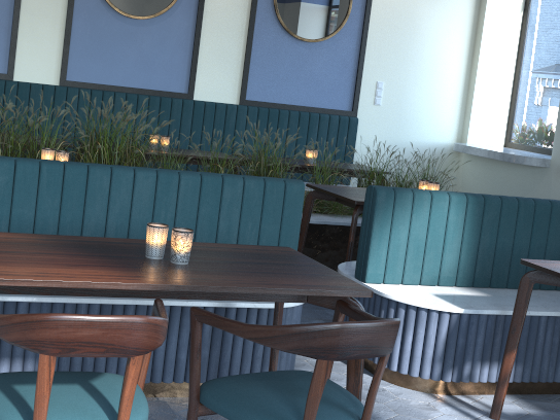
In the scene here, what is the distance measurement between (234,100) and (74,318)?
672 centimetres

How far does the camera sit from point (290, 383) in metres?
2.95

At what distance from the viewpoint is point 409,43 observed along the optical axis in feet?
31.3

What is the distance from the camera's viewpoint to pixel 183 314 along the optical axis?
3.96 m

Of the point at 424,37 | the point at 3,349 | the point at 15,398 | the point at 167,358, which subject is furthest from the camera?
the point at 424,37

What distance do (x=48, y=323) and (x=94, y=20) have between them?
20.7 ft

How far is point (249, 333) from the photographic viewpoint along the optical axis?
8.73 feet

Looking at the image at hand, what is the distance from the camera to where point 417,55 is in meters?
9.60

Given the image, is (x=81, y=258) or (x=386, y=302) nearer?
(x=81, y=258)

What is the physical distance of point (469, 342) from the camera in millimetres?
4598

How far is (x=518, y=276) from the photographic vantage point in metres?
5.17

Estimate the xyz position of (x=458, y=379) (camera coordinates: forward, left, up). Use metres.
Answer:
(4.60, -0.86, -0.81)

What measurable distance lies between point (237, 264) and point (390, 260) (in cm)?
165

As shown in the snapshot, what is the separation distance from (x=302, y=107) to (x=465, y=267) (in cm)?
439

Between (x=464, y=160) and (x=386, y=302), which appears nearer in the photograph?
(x=386, y=302)

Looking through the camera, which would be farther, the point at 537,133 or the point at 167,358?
the point at 537,133

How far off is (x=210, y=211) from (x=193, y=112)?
14.5 ft

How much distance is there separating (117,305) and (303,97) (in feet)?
18.4

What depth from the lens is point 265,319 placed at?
4.12 metres

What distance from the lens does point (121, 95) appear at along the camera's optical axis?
27.3 ft

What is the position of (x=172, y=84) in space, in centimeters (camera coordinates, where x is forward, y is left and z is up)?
(857, 102, 119)

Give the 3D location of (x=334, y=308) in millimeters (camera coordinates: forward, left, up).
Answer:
(3235, -184, -339)

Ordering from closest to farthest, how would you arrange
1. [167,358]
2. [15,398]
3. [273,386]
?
[15,398] < [273,386] < [167,358]
